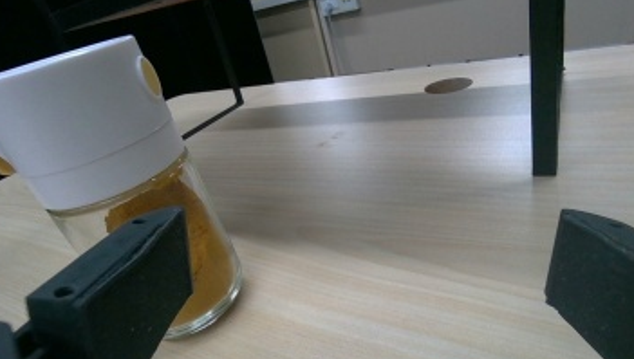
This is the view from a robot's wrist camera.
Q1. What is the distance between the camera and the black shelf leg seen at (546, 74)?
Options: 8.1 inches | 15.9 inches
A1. 8.1 inches

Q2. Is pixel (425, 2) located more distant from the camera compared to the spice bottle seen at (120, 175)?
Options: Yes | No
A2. Yes

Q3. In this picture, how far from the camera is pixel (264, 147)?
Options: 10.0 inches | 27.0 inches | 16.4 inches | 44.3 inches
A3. 16.4 inches

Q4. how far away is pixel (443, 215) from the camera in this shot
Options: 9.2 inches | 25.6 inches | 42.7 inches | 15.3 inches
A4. 9.2 inches

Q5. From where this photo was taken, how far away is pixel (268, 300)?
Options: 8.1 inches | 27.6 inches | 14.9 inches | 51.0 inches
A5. 8.1 inches

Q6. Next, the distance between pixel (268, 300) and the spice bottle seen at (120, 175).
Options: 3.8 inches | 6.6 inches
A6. 3.8 inches

